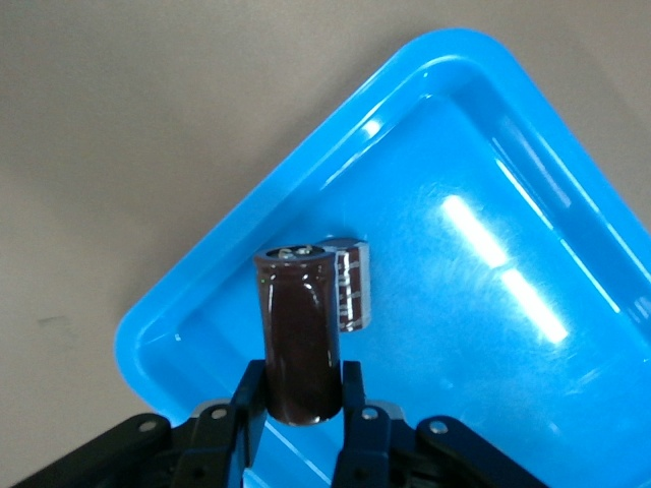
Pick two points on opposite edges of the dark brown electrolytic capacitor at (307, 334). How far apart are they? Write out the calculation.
True span ≈ 2.5 cm
Opposite edges: (264, 338), (337, 332)
Apparent span = √((337 - 264)² + (338 - 332)²) = 73 px
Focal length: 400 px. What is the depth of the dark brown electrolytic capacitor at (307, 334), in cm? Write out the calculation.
Depth = focal length · true span / apparent span = 400 · 2.5 / 73 = 13.7 cm
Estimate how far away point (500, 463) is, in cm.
9.5
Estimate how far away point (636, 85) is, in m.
0.202
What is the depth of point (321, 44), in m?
0.205
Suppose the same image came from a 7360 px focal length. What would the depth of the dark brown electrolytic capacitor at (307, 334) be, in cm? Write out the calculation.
Depth = focal length · true span / apparent span = 7360 · 2.5 / 73 = 252.1 cm
